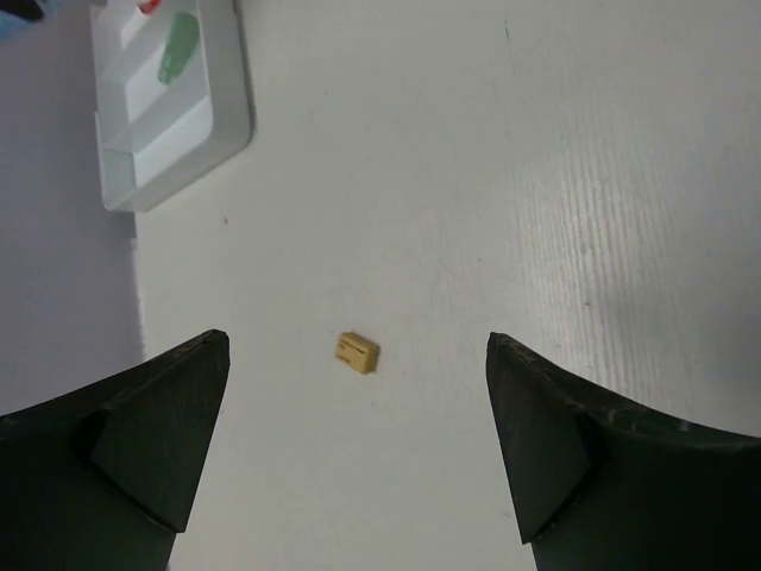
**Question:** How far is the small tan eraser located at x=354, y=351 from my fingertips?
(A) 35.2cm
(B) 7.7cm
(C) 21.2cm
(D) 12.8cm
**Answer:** C

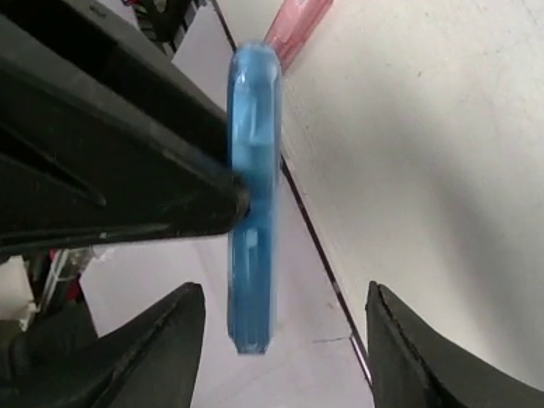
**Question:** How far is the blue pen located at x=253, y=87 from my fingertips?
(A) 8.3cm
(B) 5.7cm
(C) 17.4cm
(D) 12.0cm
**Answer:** B

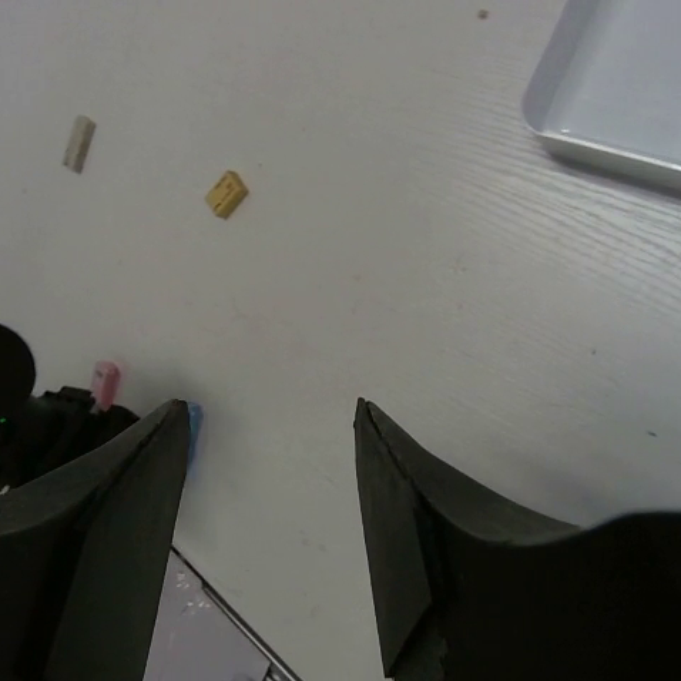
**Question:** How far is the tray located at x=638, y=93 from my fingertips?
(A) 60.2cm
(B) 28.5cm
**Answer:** B

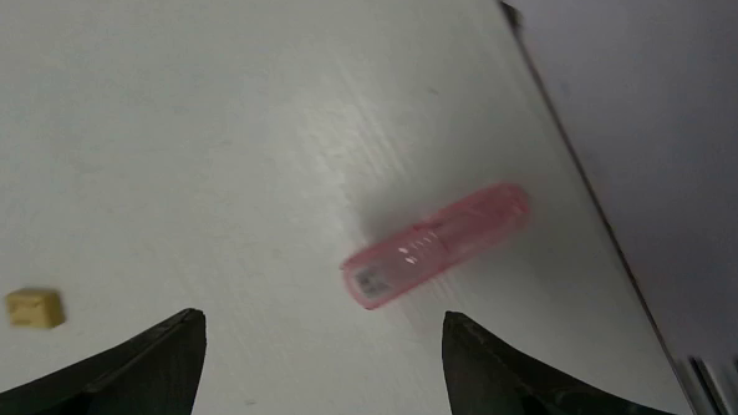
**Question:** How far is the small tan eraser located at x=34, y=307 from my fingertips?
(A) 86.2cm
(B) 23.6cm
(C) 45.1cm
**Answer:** B

